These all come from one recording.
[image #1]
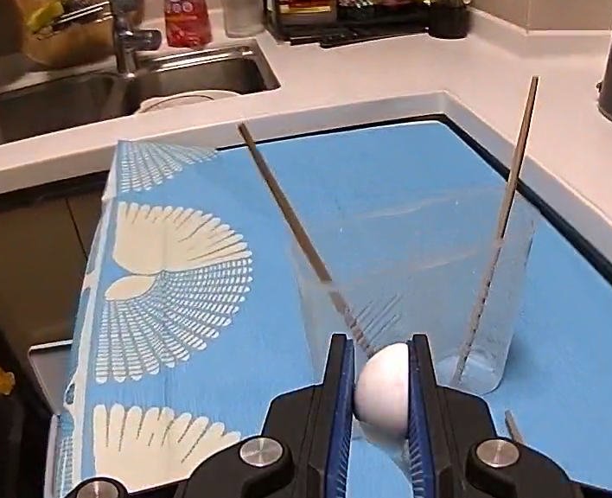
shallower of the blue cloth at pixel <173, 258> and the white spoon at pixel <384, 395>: The white spoon.
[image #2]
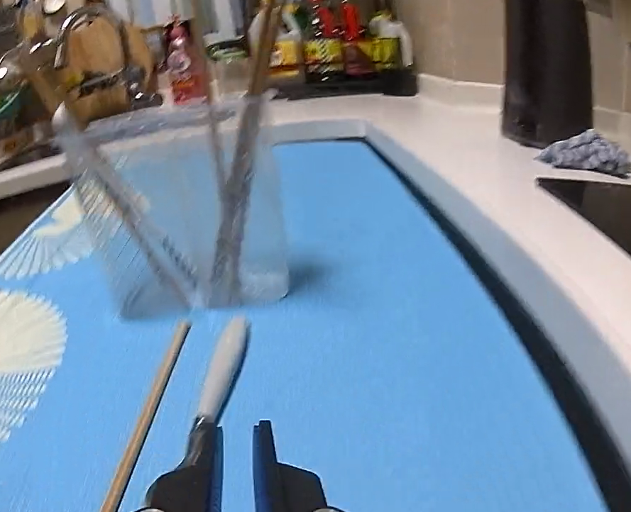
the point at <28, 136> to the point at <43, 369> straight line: 1218 mm.
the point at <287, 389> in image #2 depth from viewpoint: 249 mm.
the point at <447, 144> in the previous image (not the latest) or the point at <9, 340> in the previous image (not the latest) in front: The point at <447, 144> in the previous image (not the latest).
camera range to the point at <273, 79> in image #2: 1075 mm.
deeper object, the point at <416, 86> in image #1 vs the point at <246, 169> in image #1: The point at <416, 86> in image #1.
